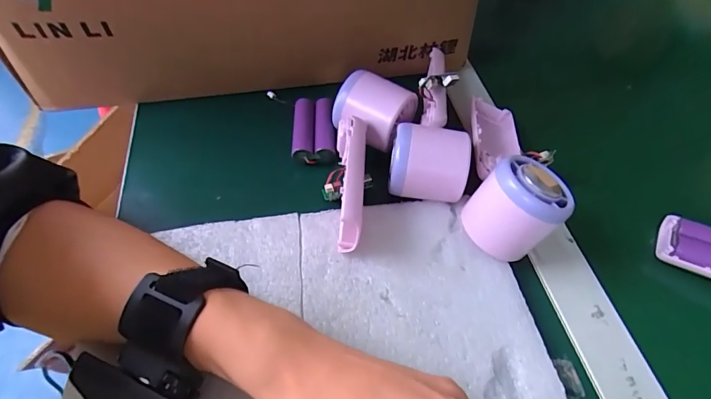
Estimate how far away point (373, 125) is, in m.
0.308
